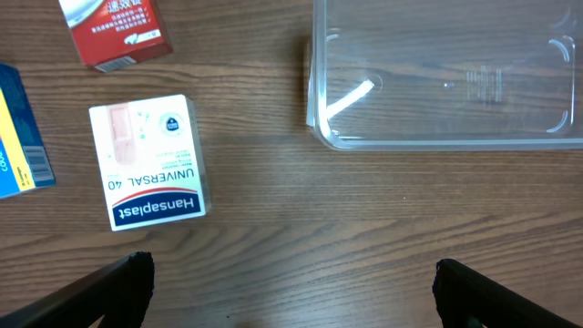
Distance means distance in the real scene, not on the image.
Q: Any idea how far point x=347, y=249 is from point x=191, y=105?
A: about 21.2 centimetres
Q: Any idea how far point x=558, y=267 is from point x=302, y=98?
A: about 35.0 centimetres
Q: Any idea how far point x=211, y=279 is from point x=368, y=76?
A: about 26.0 centimetres
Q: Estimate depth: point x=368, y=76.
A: about 30.3 centimetres
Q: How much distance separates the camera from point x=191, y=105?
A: about 27.8 centimetres
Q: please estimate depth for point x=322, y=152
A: about 30.2 centimetres
